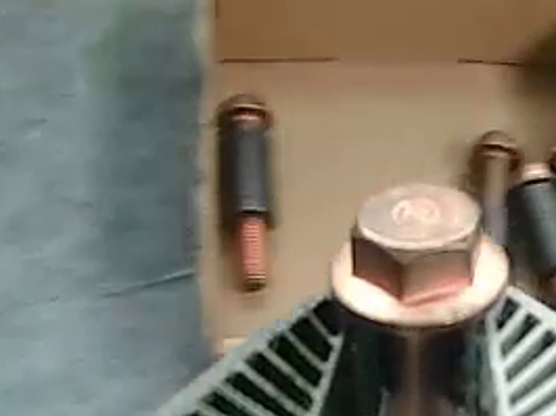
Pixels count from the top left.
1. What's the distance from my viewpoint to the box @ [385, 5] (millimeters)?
350
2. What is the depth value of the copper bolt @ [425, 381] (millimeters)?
117
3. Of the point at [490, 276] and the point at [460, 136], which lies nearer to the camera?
point at [490, 276]
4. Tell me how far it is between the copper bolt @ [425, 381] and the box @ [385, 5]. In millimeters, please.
253
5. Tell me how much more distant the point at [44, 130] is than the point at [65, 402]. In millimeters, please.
61
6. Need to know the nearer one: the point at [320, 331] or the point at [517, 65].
point at [320, 331]
